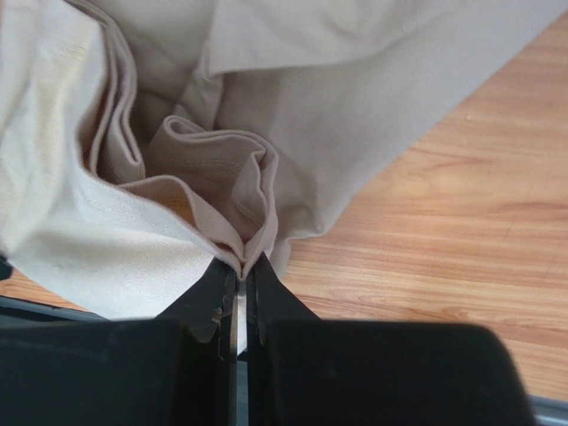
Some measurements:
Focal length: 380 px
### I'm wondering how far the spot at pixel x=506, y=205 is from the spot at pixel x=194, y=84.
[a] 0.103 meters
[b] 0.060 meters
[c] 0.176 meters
c

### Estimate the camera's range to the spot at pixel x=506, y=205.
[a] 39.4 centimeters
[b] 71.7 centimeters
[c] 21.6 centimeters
c

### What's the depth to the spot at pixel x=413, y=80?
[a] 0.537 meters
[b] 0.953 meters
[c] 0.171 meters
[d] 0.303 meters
c

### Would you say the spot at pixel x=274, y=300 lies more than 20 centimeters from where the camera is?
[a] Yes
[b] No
b

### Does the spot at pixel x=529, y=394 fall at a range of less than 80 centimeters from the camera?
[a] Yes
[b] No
a

